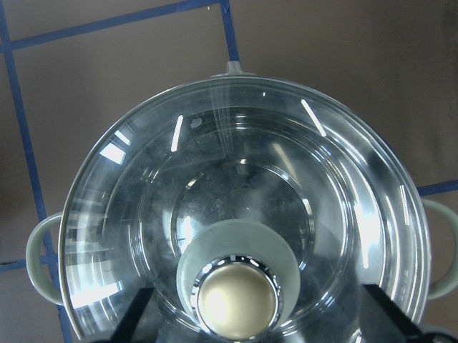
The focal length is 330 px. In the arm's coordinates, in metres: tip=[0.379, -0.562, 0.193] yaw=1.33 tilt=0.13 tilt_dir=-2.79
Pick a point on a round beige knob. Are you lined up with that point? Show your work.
Round beige knob: at (237, 301)
Where the gripper would land: (255, 293)
Error right in the image ≈ -0.009 m
Error up in the image ≈ -0.002 m
Image right, in the arm's axes = (cos(yaw), sin(yaw)) = (cos(1.33), sin(1.33)) = (0.238, 0.971)
Image up, in the arm's axes = (-sin(yaw), cos(yaw)) = (-0.971, 0.238)
Move = error right × image right + error up × image up = -0.009 × (0.238, 0.971) + (-0.002) × (-0.971, 0.238) = (0.000, -0.009) m
Target = tip + move = (0.379, -0.562) + (0.000, -0.009) = (0.379, -0.571) m
Distance to move = √(0.000² + (-0.009)²) = 0.009 m
Lined up (within 0.02 m)? 0.009 < 0.02, so yes
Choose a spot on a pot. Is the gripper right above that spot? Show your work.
Pot: at (240, 196)
Where the gripper would land: (255, 293)
Error right in the image ≈ -0.012 m
Error up in the image ≈ 0.038 m
Image right, in the arm's axes = (cos(yaw), sin(yaw)) = (cos(1.33), sin(1.33)) = (0.238, 0.971)
Image up, in the arm's axes = (-sin(yaw), cos(yaw)) = (-0.971, 0.238)
Move = error right × image right + error up × image up = -0.012 × (0.238, 0.971) + 0.038 × (-0.971, 0.238) = (-0.040, -0.003) m
Target = tip + move = (0.379, -0.562) + (-0.040, -0.003) = (0.339, -0.565) m
Distance to move = √((-0.040)² + (-0.003)²) = 0.040 m
Lined up (within 0.02 m)? 0.040 ≥ 0.02, so no
